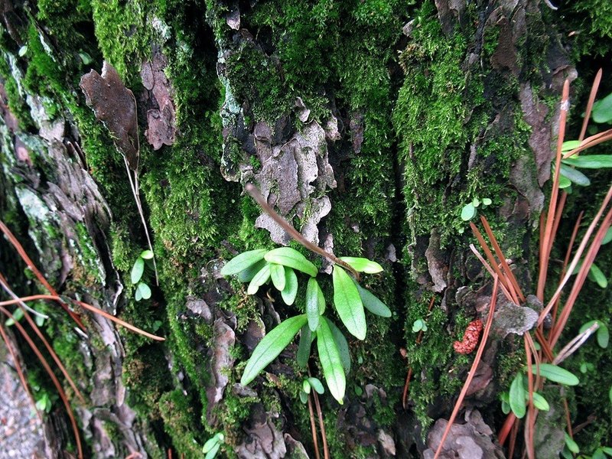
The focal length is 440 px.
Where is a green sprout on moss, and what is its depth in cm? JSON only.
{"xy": [313, 302], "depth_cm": 16.9}
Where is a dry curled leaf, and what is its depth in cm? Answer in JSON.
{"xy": [114, 109], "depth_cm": 17.7}
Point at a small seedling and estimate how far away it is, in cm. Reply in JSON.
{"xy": [139, 275], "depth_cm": 19.9}
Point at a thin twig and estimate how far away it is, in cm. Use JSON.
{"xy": [140, 212], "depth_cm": 19.8}
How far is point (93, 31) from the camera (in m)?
0.190
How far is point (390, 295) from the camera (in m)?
0.189
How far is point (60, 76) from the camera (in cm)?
18.6
